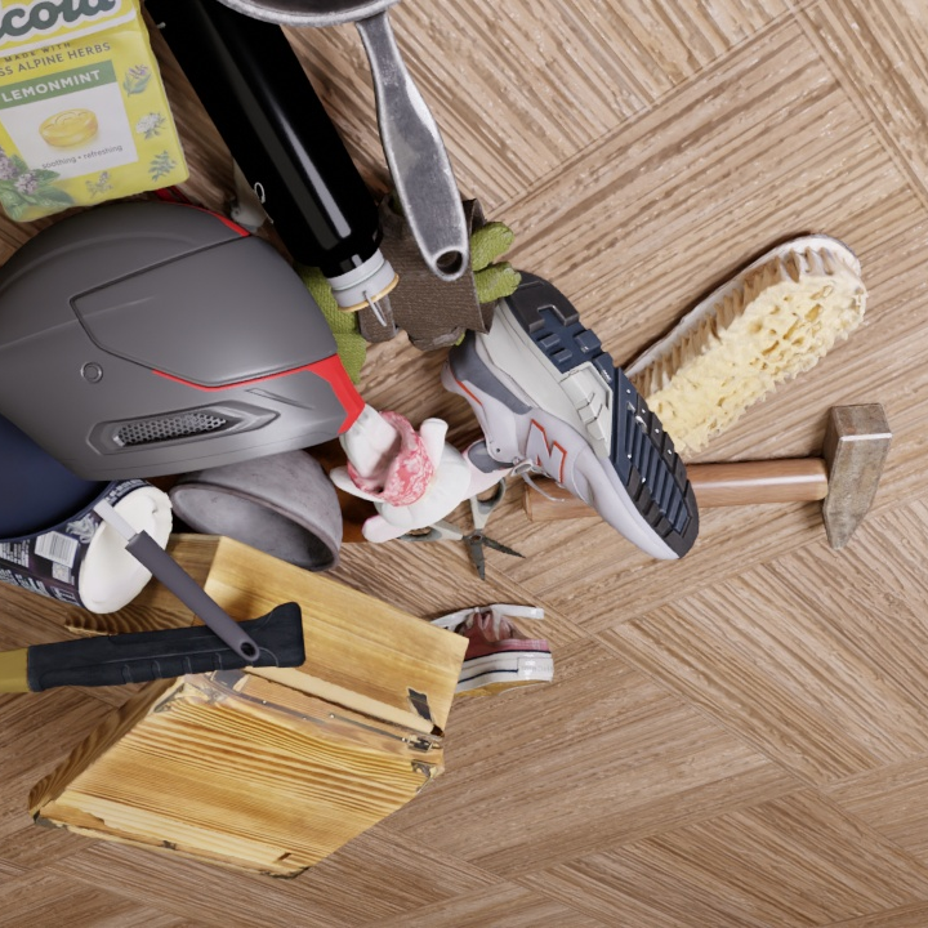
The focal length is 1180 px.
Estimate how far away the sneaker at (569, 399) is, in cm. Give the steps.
Opposite edges: (497, 303), (685, 555)
Physical span across the line of sight ~ 23.7 cm
Span in pixels = sqrt((685 - 497)**2 + (555 - 303)**2) = 314 px
Distance = focal length * physical span / span in pixels = 1180 * 23.7 / 314 = 89.1 cm
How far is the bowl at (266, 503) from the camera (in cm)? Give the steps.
Opposite edges: (170, 488), (341, 547)
Physical span across the line of sight ~ 14.5 cm
Span in pixels = sqrt((341 - 170)**2 + (547 - 488)**2) = 181 px
Distance = focal length * physical span / span in pixels = 1180 * 14.5 / 181 = 94.5 cm
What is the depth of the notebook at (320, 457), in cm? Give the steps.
Opposite edges: (152, 479), (364, 540)
Physical span across the line of sight ~ 19.1 cm
Span in pixels = sqrt((364 - 152)**2 + (540 - 479)**2) = 221 px
Distance = focal length * physical span / span in pixels = 1180 * 19.1 / 221 = 102.0 cm
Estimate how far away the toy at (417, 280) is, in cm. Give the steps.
Opposite edges: (325, 319), (511, 230)
Physical span across the line of sight ~ 14.1 cm
Span in pixels = sqrt((511 - 325)**2 + (319 - 230)**2) = 206 px
Distance = focal length * physical span / span in pixels = 1180 * 14.1 / 206 = 80.8 cm
